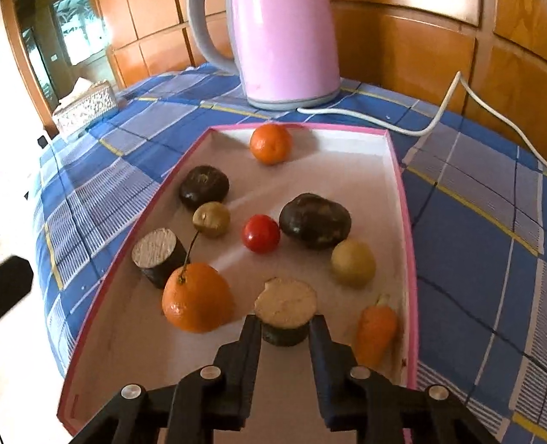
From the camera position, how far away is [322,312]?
146mm

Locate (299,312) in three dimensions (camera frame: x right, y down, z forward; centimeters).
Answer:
(1.3, 4.5, 12.5)

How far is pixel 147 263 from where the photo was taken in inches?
6.12

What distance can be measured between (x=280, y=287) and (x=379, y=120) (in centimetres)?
27.0

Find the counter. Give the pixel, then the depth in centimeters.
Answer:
(504, 253), 16.1 centimeters

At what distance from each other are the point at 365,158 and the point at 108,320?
258 mm

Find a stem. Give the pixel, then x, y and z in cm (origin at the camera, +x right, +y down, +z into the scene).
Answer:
(185,265), at (-5.0, 2.4, 14.3)

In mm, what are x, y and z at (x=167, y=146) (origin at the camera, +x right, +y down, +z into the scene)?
(-145, -106, 330)

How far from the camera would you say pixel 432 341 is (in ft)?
0.420

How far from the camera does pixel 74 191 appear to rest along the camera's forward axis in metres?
0.307

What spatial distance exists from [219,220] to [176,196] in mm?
68

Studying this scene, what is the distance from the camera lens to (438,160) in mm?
242

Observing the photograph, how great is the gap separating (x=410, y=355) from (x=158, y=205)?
0.207 meters

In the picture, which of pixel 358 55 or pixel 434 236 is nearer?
pixel 434 236

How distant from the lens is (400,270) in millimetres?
145

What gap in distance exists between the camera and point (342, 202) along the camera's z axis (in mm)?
206

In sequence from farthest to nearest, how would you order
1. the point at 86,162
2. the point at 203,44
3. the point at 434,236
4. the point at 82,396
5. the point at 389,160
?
1. the point at 86,162
2. the point at 203,44
3. the point at 389,160
4. the point at 434,236
5. the point at 82,396

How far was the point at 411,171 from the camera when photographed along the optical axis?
229 millimetres

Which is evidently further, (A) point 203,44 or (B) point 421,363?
(A) point 203,44
